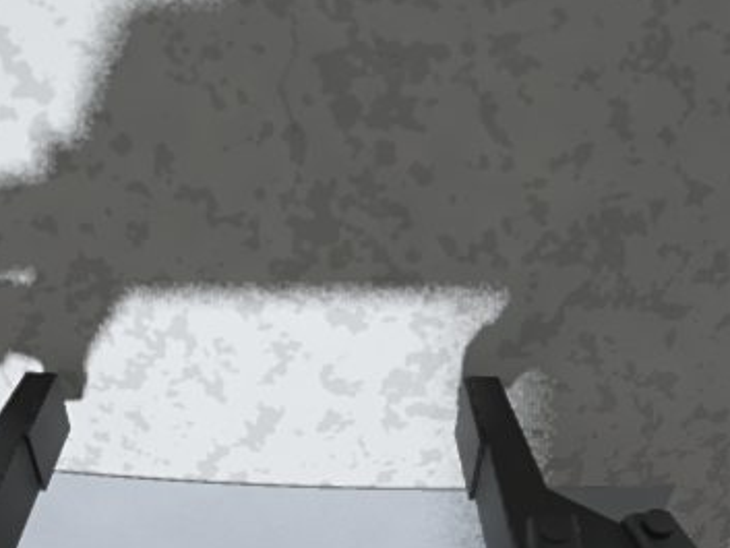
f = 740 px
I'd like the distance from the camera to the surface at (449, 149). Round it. Estimated at 11 cm.
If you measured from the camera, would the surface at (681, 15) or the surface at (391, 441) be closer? It looks like the surface at (681, 15) is nearer.
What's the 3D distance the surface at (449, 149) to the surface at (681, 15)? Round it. It comes to 4 cm.
